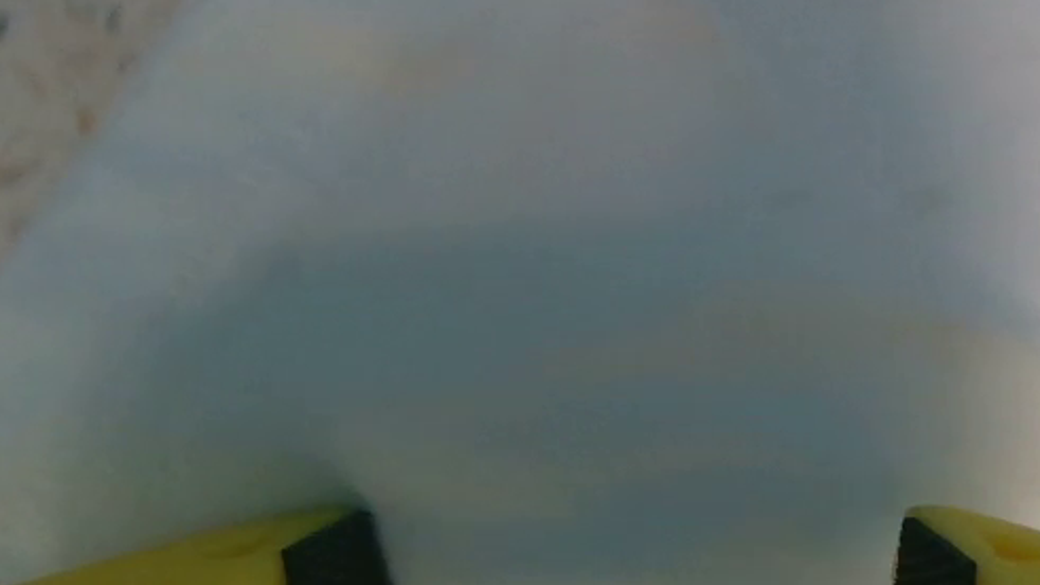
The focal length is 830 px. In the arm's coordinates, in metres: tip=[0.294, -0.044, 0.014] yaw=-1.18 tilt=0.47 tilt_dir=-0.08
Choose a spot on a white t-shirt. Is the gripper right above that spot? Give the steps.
White t-shirt: pixel (695, 119)
Spot straight below the gripper: (612, 532)
Gap right in the picture ≈ 0.009 m
Gap up in the picture ≈ 0.049 m
Picture right, in the arm's axes = (cos(yaw), sin(yaw)) = (cos(-1.18), sin(-1.18)) = (0.381, -0.925)
Picture up, in the arm's axes = (-sin(yaw), cos(yaw)) = (0.925, 0.381)
Move = gap right × picture right + gap up × picture up = 0.009 × (0.381, -0.925) + 0.049 × (0.925, 0.381) = (0.049, 0.010) m
Target = tip + move = (0.294, -0.044) + (0.049, 0.010) = (0.343, -0.034) m
Length of the move = √(0.049² + 0.010²) = 0.050 m
Lined up (within 0.02 m)? 0.050 ≥ 0.02, so no
